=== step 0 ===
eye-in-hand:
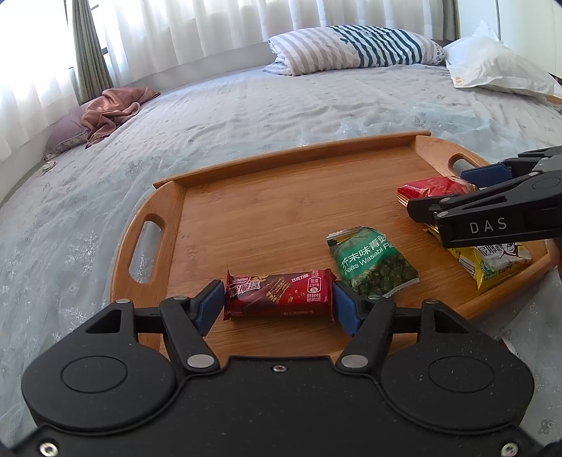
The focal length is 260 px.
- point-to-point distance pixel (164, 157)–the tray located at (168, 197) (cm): 13.5
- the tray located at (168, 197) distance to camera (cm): 27.1
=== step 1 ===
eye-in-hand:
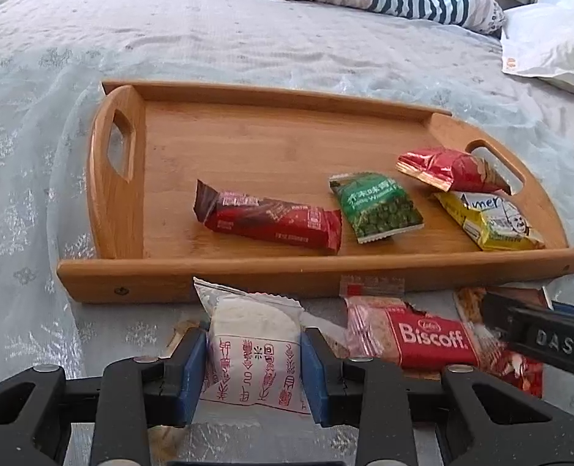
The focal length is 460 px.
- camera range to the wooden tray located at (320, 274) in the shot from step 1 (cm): 23.7
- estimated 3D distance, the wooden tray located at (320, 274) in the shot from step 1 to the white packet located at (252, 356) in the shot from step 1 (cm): 10.2
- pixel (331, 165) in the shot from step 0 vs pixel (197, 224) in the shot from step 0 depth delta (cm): 4.5
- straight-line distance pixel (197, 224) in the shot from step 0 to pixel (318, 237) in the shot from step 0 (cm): 11.8
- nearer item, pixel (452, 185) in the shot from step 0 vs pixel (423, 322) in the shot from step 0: pixel (423, 322) in the shot from step 0
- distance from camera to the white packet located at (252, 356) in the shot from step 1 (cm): 14.1
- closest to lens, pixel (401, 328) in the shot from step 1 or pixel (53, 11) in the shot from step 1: pixel (401, 328) in the shot from step 1
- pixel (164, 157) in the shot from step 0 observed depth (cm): 37.0
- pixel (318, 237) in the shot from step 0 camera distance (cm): 21.3
